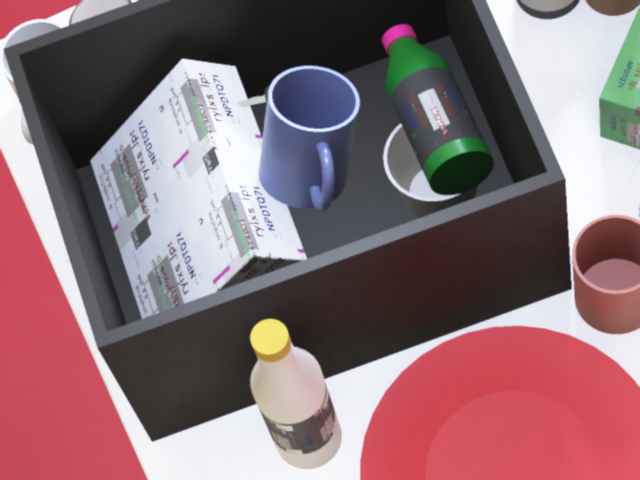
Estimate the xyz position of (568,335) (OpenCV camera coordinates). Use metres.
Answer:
(0.218, 0.084, 1.892)

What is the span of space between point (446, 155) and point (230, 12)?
0.772ft

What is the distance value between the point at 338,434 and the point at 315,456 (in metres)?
0.03

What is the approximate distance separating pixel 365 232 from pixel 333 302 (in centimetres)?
19.7

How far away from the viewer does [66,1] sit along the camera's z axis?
113.20 inches

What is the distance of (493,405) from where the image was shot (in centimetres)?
188.9

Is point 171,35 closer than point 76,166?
Yes

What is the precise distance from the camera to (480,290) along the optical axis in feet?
6.13

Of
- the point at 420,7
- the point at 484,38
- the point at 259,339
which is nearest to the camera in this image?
the point at 259,339

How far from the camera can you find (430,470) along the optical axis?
1871mm

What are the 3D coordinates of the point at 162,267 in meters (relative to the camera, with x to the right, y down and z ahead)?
(-0.139, 0.024, 1.905)

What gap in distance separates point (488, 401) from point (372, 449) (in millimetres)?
112

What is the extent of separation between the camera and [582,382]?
1880 mm

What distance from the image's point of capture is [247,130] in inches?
74.77

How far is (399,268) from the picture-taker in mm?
1777

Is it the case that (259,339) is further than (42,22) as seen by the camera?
No

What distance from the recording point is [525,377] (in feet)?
6.21
